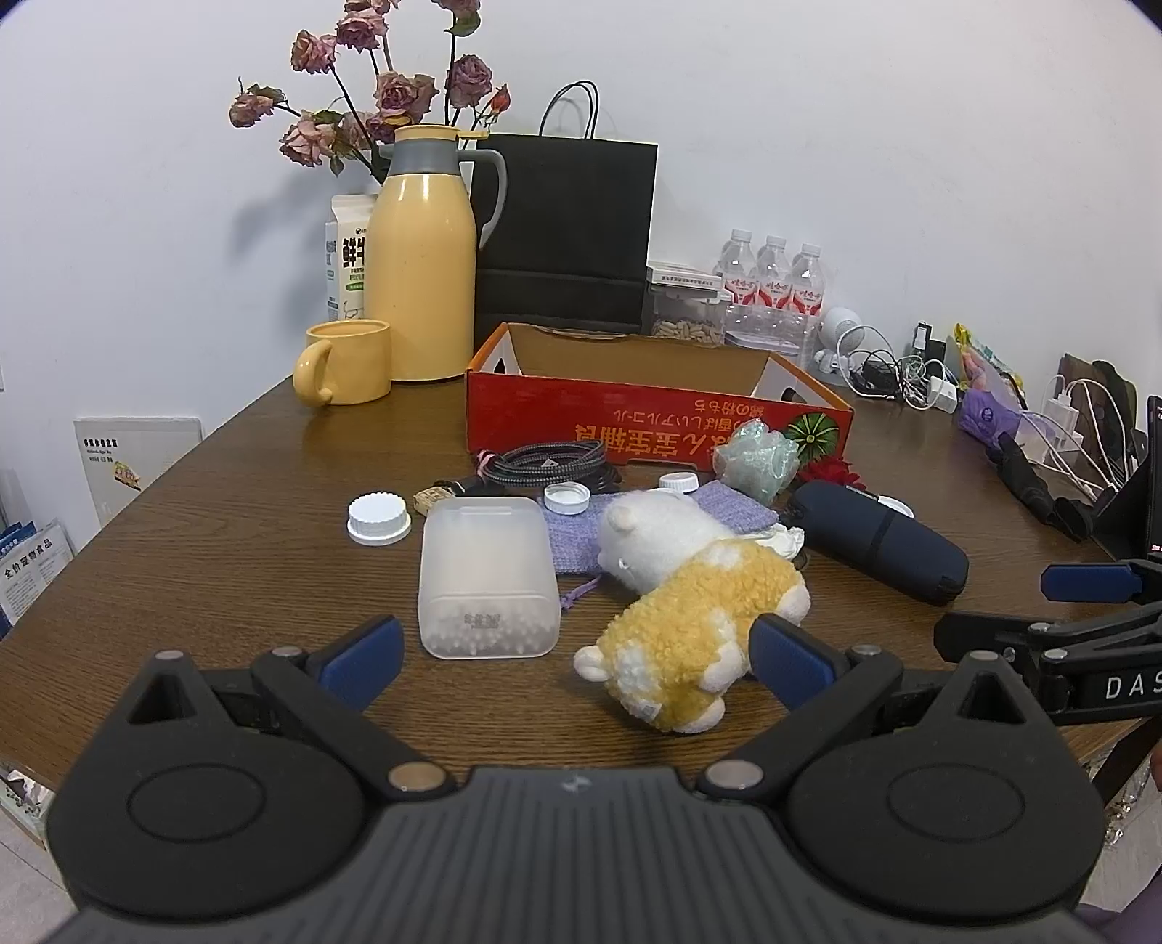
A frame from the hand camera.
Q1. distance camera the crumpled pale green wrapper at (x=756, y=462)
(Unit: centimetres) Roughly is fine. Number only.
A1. 38

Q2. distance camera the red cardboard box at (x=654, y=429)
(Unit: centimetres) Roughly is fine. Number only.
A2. 43

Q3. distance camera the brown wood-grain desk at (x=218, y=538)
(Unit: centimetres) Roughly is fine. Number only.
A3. 30

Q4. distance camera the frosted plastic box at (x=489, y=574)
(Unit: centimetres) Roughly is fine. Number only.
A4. 24

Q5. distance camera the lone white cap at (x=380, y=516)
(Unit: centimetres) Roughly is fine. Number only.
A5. 31

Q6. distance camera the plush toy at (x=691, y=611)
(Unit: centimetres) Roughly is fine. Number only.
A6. 20

